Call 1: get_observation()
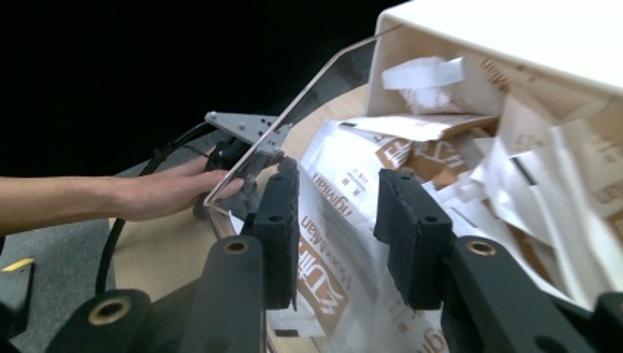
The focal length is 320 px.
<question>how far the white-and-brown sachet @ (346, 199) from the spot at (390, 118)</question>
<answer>44 mm.</answer>
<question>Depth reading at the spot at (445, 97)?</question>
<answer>136 mm.</answer>
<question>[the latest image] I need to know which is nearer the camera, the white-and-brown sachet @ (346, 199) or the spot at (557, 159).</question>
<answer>The spot at (557, 159).</answer>
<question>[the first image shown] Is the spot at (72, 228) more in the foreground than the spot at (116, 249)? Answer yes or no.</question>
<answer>No.</answer>
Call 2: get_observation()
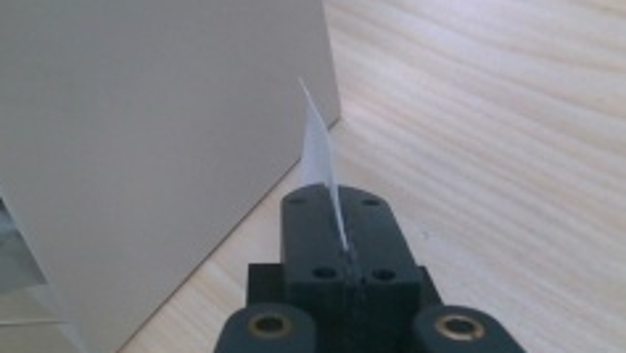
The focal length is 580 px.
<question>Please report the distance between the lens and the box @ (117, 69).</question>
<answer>132 mm.</answer>
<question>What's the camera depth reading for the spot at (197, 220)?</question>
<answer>181 mm.</answer>
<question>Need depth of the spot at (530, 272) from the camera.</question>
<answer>177 mm.</answer>
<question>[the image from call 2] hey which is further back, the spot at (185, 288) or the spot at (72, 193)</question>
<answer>The spot at (185, 288).</answer>
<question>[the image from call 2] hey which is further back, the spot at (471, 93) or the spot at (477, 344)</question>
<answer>The spot at (471, 93).</answer>
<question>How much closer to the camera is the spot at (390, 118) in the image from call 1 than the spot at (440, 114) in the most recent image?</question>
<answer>70 mm.</answer>
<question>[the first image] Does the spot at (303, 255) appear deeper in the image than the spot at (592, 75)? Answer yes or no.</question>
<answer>Yes.</answer>
